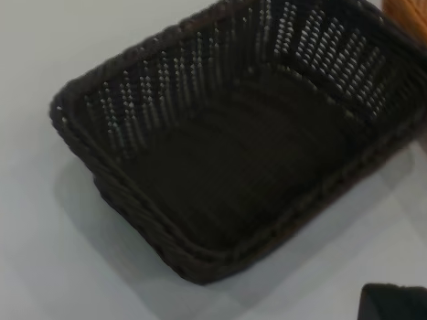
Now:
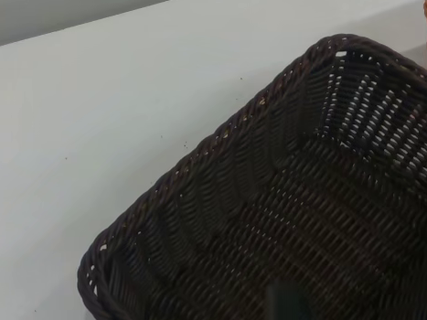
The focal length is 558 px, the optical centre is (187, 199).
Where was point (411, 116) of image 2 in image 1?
[351, 40]
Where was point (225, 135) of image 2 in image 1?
[188, 27]
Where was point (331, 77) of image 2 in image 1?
[286, 4]
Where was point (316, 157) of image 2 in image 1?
[271, 80]
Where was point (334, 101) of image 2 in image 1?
[289, 29]
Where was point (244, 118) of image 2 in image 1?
[206, 16]
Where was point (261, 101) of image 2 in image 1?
[222, 8]
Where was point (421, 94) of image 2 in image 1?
[359, 18]
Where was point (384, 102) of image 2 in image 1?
[329, 29]
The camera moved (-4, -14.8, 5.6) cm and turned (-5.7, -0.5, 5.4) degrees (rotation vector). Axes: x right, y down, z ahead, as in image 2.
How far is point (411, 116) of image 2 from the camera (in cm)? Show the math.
Same point in image 1: (351, 40)
Lens distortion: small
Corrected for the turn = (351, 40) rotated by (5.7, 0.5, -5.4) degrees = (343, -38)
Disparity in y = -38 - 116 = -154 px
Pixels from centre = -38 - 199 = -237 px
Depth = (focal length * move down - pixels from centre * move ahead) / disparity = (558 * (-14.8) - (-237) * 5.6) / (-154) = (-8258.4 - (-1327.2)) / (-154) = -6931.2 / (-154) = 45.0 cm
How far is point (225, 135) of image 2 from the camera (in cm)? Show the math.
Same point in image 1: (188, 27)
Lens distortion: small
Corrected for the turn = (188, 27) rotated by (5.7, 0.5, -5.4) degrees = (174, -35)
Disparity in y = -35 - 135 = -170 px
Pixels from centre = -35 - 199 = -234 px
Depth = (focal length * move down - pixels from centre * move ahead) / disparity = (558 * (-14.8) - (-234) * 5.6) / (-170) = (-8258.4 - (-1310.4)) / (-170) = -6948 / (-170) = 40.9 cm
